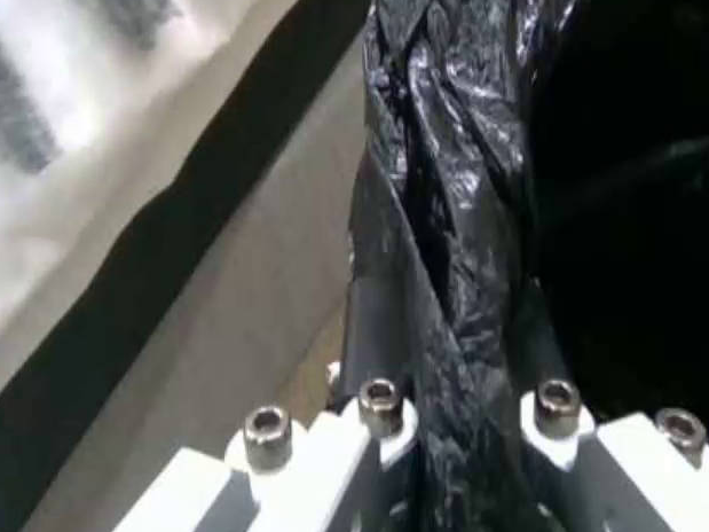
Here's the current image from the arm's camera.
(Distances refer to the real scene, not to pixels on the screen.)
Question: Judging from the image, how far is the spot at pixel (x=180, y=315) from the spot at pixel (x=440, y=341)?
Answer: 30 centimeters

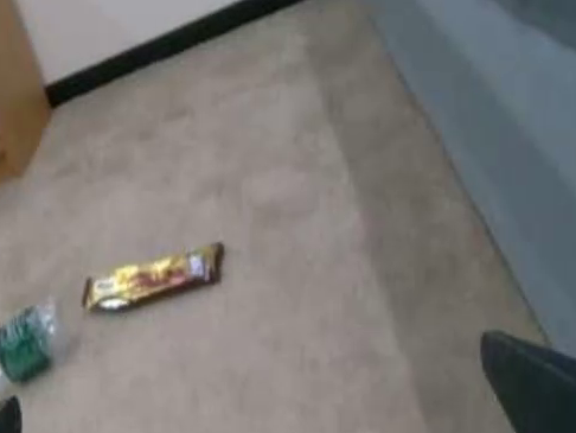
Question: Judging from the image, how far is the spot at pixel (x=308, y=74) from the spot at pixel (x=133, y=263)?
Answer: 48 centimeters

